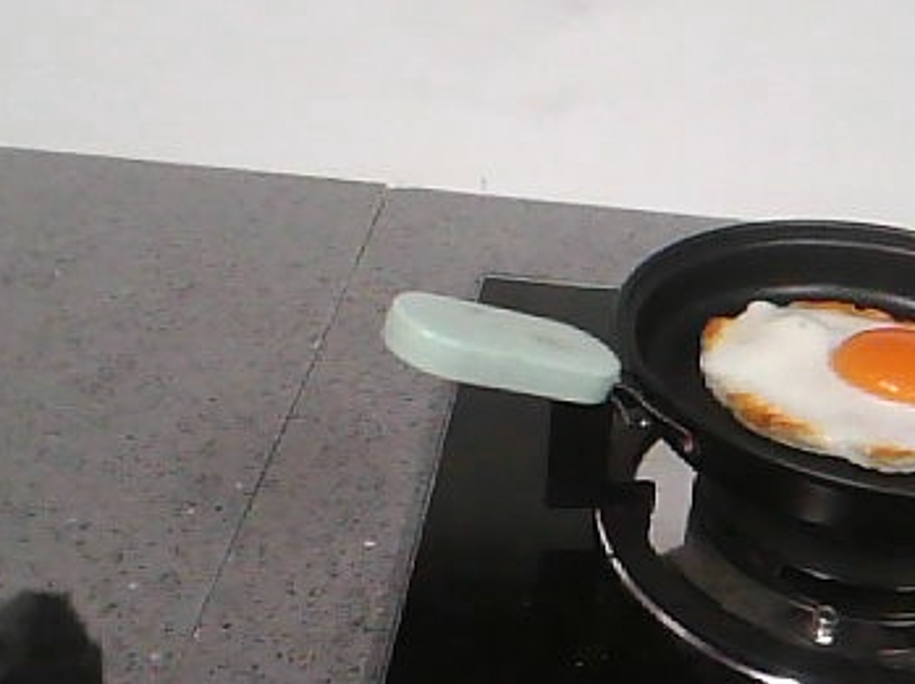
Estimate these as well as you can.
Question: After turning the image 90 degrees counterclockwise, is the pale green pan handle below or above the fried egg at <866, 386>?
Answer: below

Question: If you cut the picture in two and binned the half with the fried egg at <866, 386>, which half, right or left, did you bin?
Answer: right

